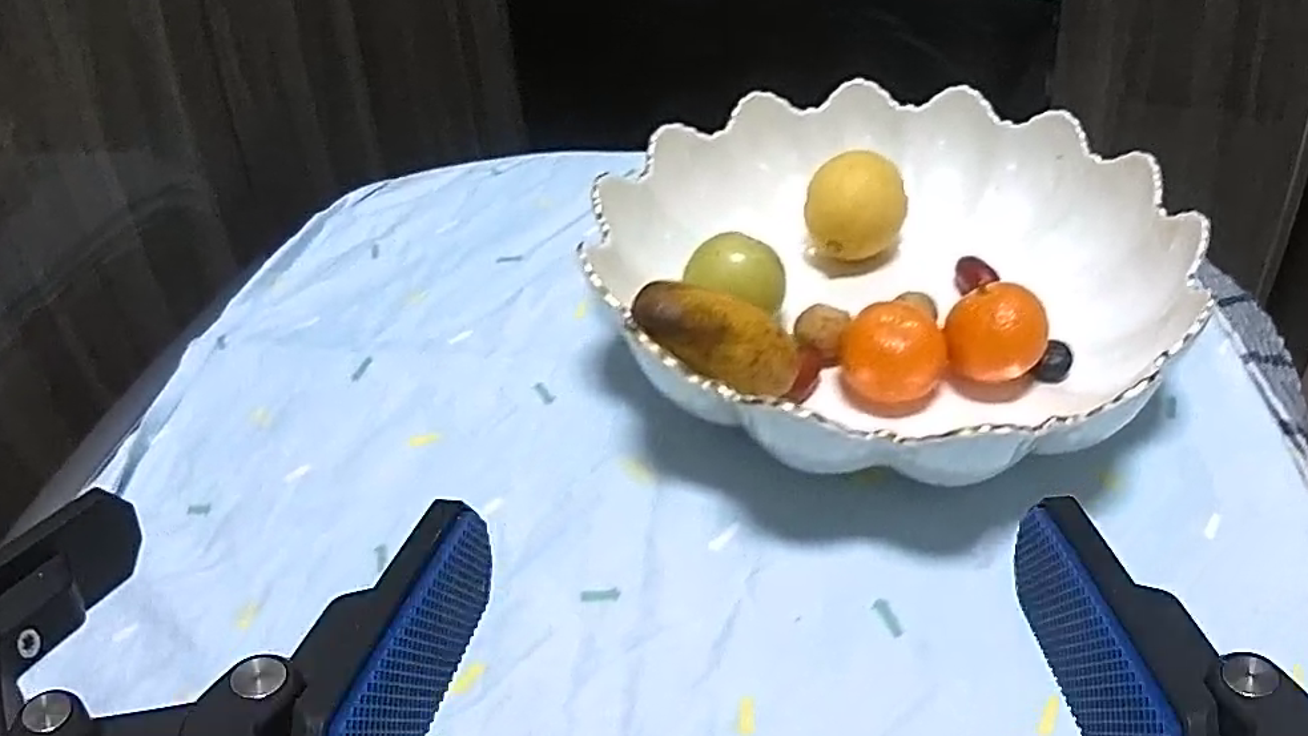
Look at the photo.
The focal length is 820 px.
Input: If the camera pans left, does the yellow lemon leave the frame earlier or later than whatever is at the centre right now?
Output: Earlier
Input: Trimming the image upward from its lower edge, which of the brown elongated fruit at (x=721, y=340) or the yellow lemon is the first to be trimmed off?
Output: The brown elongated fruit
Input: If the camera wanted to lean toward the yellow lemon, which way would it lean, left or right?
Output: Right
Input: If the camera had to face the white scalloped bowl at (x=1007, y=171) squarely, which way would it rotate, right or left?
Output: Right
